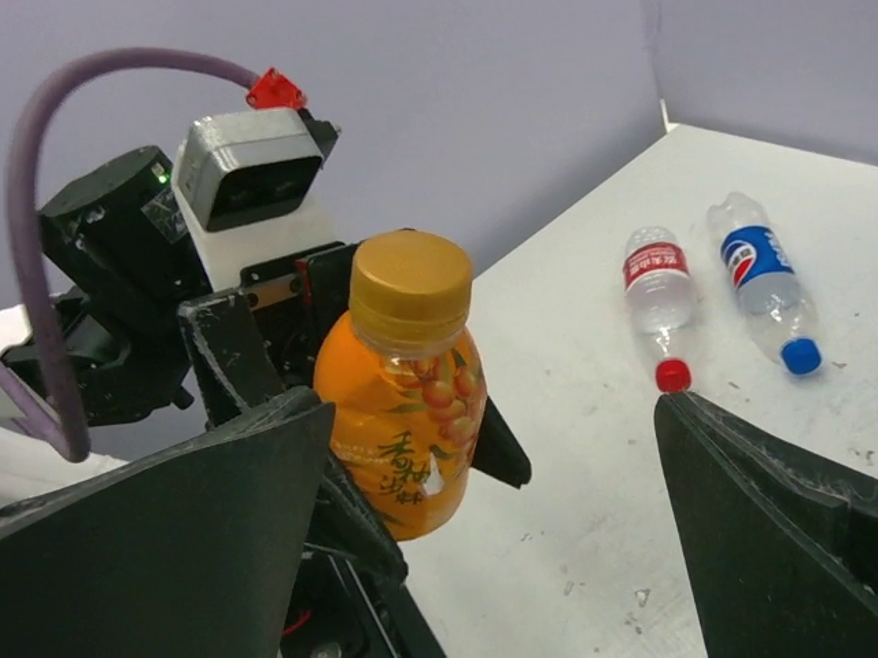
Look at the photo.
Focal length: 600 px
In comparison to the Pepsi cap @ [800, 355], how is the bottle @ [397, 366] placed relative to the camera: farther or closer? closer
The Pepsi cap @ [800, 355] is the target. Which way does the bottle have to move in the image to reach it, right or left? right
